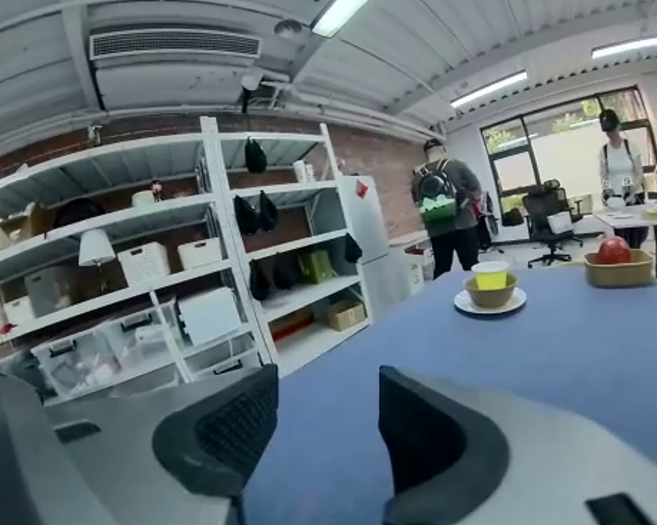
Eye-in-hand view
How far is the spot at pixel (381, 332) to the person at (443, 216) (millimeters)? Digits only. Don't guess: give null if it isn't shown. 1608
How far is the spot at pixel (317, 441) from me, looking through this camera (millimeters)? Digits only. 217
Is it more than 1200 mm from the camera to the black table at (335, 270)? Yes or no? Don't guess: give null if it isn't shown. null
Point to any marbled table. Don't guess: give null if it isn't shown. null
